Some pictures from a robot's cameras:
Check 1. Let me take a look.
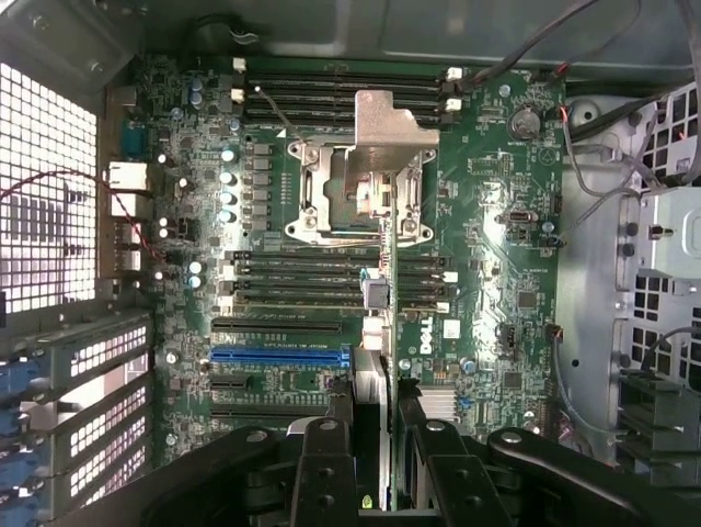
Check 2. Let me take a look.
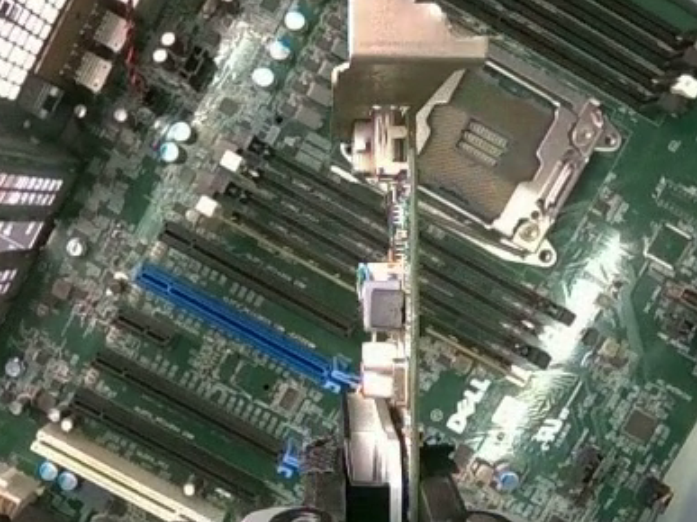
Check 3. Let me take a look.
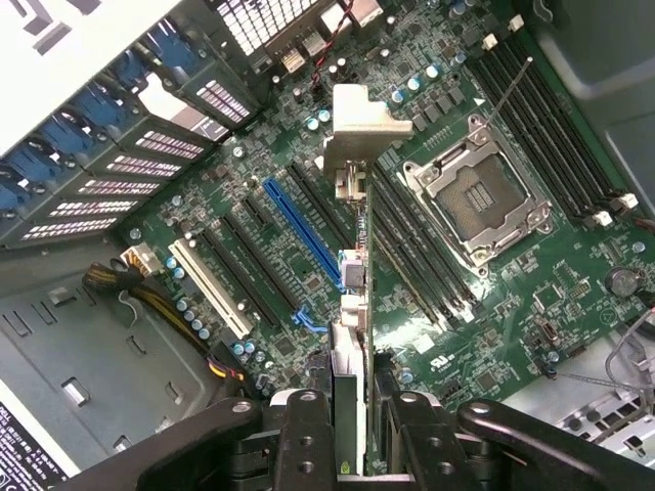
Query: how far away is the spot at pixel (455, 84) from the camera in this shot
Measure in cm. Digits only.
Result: 28.0
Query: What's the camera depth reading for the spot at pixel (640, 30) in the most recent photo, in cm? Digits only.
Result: 20.9
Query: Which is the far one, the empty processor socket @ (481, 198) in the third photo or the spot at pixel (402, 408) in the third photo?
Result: empty processor socket @ (481, 198) in the third photo
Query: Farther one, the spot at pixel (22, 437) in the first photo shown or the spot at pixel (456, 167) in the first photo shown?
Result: spot at pixel (456, 167) in the first photo shown
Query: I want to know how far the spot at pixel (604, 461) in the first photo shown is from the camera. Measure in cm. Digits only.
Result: 31.5
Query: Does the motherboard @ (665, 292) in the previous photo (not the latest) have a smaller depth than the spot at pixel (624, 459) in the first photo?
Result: no
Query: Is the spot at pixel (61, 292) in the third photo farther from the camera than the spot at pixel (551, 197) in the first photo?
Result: no
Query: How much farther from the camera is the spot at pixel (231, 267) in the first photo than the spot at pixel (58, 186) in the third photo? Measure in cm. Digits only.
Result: 9.2
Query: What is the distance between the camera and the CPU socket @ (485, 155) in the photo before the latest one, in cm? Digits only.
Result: 29.7
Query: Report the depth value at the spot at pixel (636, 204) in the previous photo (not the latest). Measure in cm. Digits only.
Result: 30.3
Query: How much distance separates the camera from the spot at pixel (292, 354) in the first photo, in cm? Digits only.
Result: 29.9
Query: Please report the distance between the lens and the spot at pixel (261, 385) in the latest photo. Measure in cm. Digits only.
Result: 30.6
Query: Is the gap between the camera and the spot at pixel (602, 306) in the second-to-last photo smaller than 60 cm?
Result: yes
